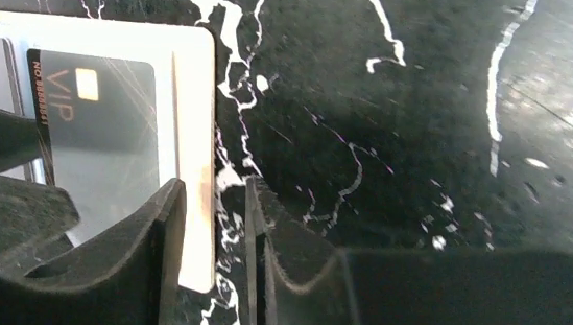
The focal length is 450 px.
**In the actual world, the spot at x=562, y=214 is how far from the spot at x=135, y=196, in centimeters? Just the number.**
13.9

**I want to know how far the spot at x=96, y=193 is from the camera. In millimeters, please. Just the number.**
177

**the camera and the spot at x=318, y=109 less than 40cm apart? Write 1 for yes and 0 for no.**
1

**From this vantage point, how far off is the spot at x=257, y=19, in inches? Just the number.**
5.4

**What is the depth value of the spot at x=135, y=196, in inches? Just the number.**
6.8

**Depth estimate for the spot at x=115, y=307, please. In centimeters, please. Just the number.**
6.3

